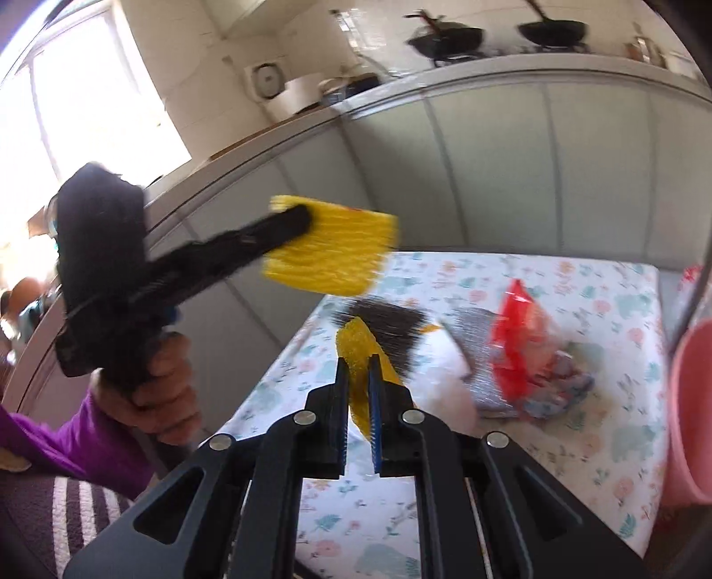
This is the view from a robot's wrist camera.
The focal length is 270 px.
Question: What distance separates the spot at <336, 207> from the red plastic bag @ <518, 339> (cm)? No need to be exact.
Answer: roughly 15cm

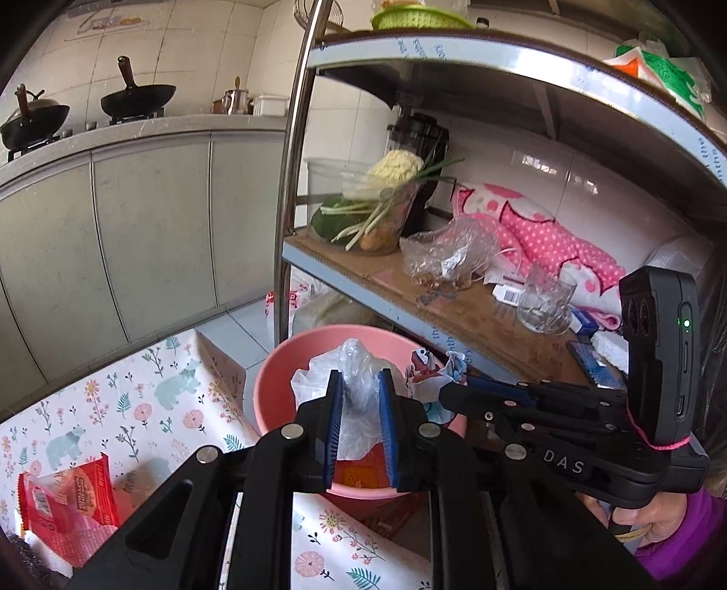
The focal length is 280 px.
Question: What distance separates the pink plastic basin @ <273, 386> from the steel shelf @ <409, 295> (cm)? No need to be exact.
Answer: roughly 23cm

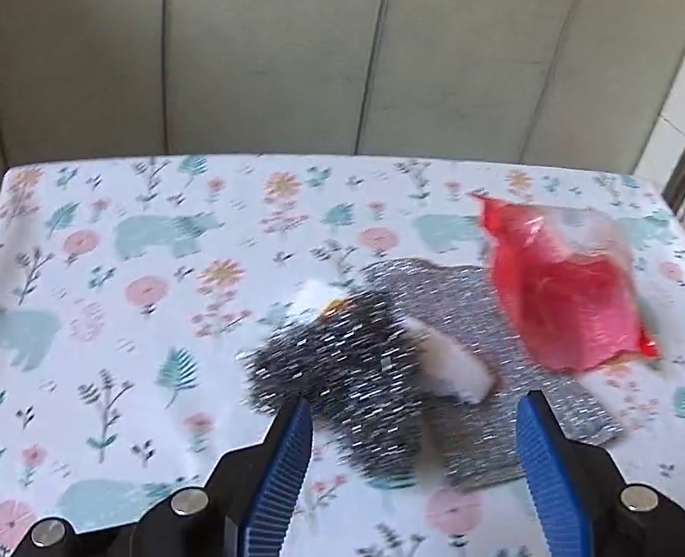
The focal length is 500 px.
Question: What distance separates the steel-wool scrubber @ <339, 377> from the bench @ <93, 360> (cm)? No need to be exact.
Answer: roughly 12cm

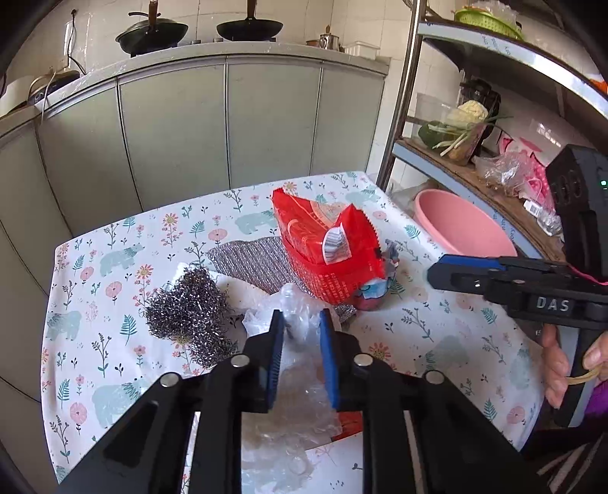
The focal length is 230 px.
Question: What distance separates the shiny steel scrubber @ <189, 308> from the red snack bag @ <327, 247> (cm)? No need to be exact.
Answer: roughly 10cm

